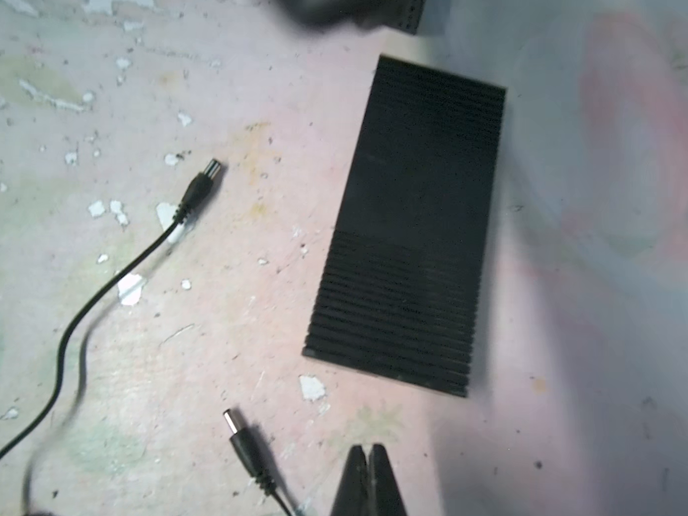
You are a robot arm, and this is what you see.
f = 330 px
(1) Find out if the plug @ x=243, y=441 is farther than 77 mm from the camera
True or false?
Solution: True
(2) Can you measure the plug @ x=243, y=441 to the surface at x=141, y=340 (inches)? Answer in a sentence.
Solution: distance from the plug @ x=243, y=441 to the surface at x=141, y=340 is roughly 2.5 in
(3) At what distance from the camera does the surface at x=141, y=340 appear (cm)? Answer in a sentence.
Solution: The camera sees the surface at x=141, y=340 at a depth of 15.5 cm.
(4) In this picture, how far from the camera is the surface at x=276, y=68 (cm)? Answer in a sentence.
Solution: The distance between the lens and the surface at x=276, y=68 is 19.8 cm.
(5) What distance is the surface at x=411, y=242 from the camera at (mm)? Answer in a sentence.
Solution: Measured from the camera, the surface at x=411, y=242 is 144 mm away.
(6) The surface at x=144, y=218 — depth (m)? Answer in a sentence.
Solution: The estimated depth of the surface at x=144, y=218 from the camera is 0.171 m.
